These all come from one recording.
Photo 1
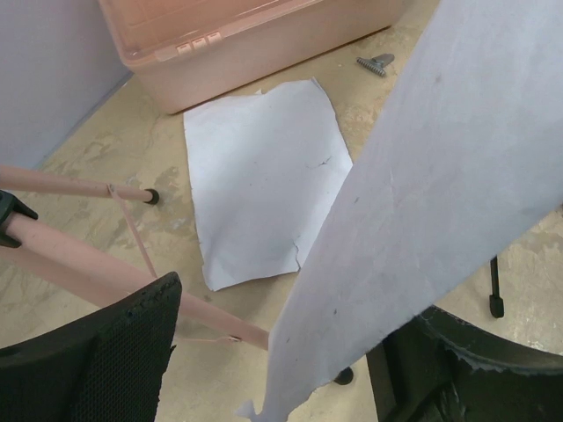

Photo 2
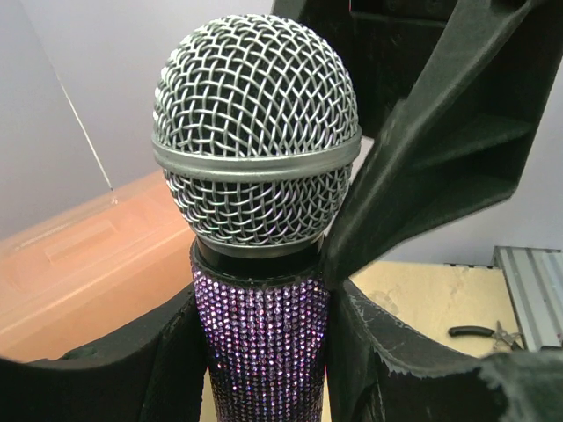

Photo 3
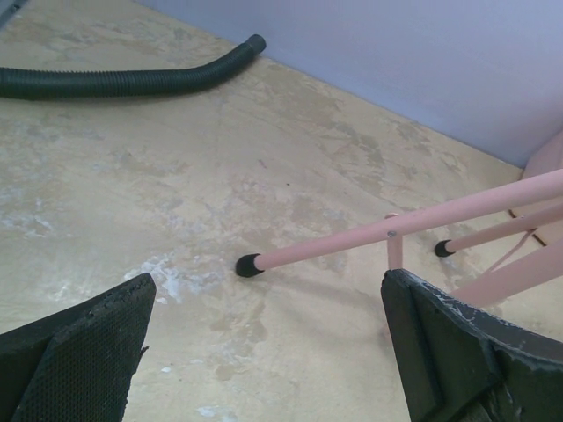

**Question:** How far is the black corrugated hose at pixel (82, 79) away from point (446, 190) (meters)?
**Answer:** 0.459

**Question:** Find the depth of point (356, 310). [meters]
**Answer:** 0.368

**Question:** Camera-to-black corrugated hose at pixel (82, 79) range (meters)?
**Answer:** 0.351

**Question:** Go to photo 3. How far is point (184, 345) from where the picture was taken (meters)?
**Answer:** 0.293

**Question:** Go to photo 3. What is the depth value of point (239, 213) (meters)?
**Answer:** 0.374

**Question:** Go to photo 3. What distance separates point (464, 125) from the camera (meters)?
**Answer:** 0.611

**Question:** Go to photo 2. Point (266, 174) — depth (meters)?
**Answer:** 0.072

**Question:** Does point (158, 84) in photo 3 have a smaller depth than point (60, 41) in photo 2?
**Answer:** yes

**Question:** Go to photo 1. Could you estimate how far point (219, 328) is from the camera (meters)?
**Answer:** 0.249

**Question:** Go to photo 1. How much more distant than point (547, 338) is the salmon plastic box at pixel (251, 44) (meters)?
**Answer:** 0.143

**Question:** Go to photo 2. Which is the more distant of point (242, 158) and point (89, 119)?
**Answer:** point (89, 119)

